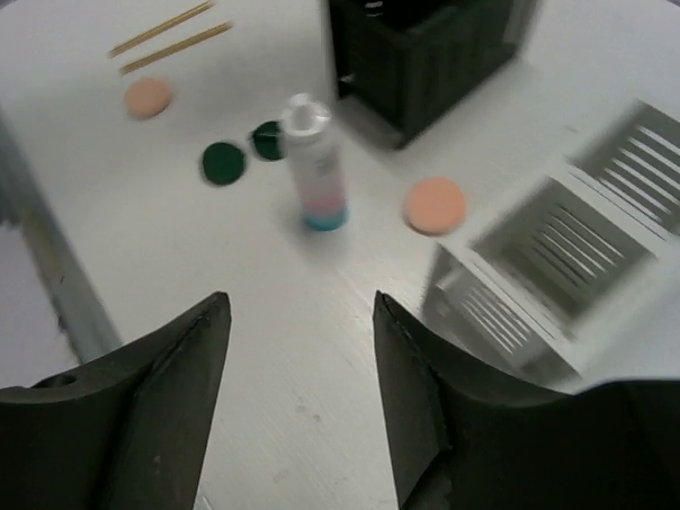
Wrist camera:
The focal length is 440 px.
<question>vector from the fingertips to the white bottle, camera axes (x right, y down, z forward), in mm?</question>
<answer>(-2, -102, 179)</answer>
